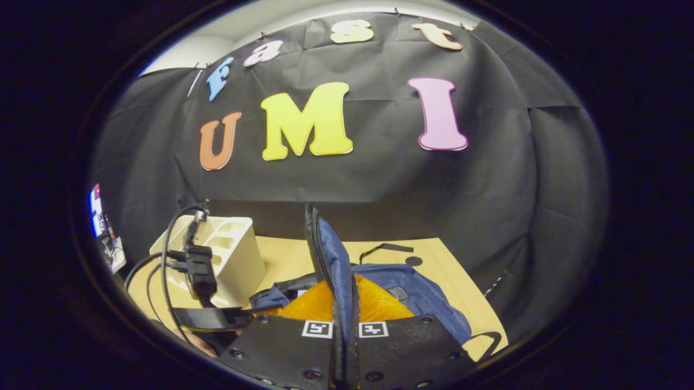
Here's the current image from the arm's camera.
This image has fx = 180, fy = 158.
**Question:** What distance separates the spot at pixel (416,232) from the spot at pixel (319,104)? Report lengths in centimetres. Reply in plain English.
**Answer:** It comes to 63 centimetres.

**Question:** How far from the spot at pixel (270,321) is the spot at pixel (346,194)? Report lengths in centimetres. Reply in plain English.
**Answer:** Roughly 53 centimetres.

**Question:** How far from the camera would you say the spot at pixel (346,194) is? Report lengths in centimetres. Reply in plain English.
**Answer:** The depth is 58 centimetres.

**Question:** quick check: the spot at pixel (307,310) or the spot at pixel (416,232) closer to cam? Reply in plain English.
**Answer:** The spot at pixel (307,310).

